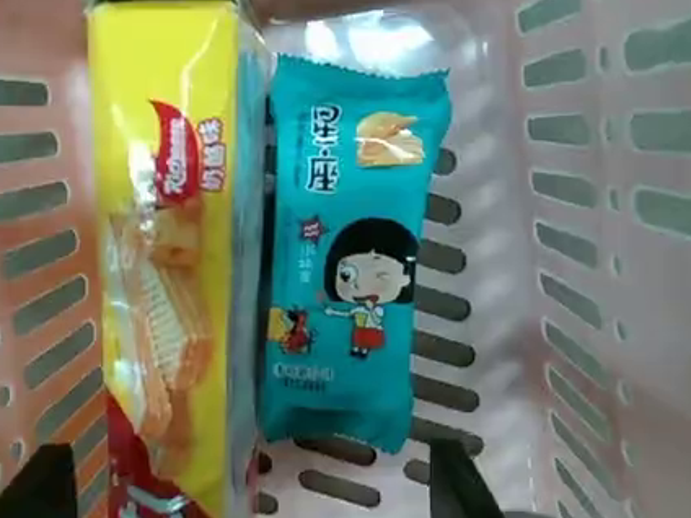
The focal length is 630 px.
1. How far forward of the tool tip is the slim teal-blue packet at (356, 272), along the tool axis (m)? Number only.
0.044
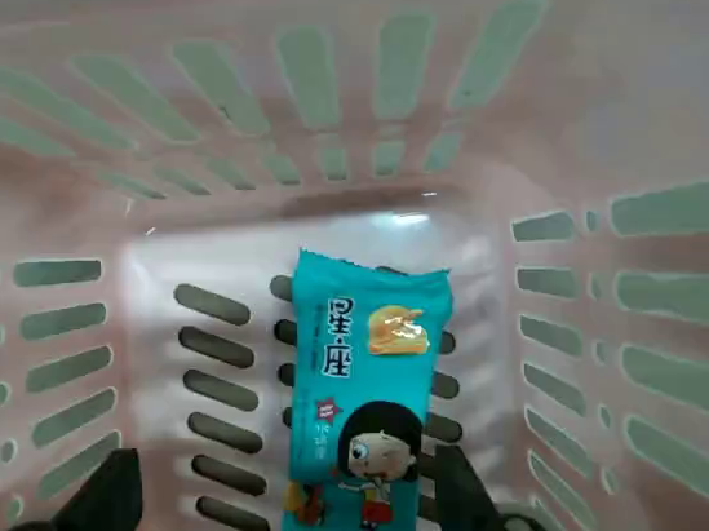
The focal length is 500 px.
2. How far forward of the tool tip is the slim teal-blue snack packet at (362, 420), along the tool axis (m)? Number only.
0.014
